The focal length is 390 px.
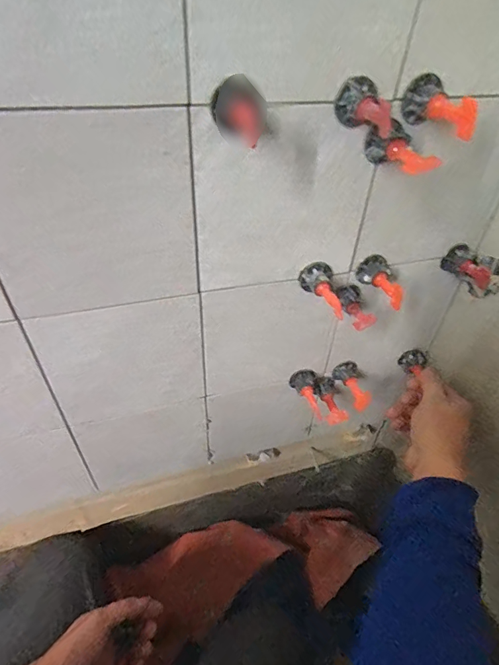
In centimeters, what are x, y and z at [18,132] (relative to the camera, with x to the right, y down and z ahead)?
(-14.2, -12.3, 24.0)

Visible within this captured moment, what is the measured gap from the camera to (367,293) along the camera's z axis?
412 millimetres

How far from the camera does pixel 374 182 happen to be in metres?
0.331

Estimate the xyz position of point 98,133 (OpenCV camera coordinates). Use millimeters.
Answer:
(-98, -129, 253)

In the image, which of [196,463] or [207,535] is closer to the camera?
[196,463]

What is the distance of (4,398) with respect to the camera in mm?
362

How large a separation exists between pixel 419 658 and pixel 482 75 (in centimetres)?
44.2

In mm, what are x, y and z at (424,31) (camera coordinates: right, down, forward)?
(119, -204, 265)

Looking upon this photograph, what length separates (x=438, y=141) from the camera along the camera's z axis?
32.3cm

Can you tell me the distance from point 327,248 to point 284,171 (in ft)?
0.294

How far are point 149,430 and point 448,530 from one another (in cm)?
32.1

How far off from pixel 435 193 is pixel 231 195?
7.55 inches

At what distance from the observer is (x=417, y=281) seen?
0.429 m

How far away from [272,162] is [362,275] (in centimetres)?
15.5

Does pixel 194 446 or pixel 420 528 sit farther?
pixel 194 446

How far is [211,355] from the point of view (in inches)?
16.40

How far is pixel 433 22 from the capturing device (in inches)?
10.37

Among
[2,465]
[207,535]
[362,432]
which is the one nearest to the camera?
[2,465]

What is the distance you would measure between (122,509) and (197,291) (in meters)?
0.389

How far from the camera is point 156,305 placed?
0.351m

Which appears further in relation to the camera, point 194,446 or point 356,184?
point 194,446

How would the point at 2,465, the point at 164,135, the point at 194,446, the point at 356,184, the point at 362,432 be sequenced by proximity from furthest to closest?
the point at 362,432 → the point at 194,446 → the point at 2,465 → the point at 356,184 → the point at 164,135

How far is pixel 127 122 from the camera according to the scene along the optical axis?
0.255m
